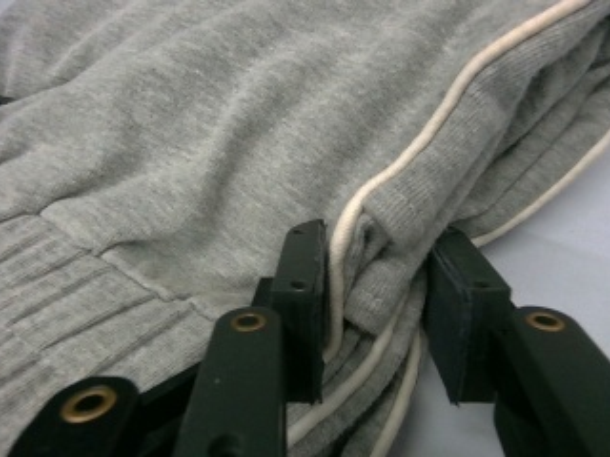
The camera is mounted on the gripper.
Question: What depth would a depth sensor at the camera report for the spot at pixel (403, 402)? A rough figure will do.
Answer: Around 84 millimetres

Question: As seen in the photo, which lies farther from the camera: the garment at pixel (172, 122) or the spot at pixel (441, 328)?
Answer: The garment at pixel (172, 122)

Question: Depth reading at the spot at pixel (481, 92)? A rough figure will do.
Answer: Around 76 millimetres

Question: What is the depth value of the spot at pixel (260, 120)? A rough figure will do.
Answer: Around 97 millimetres

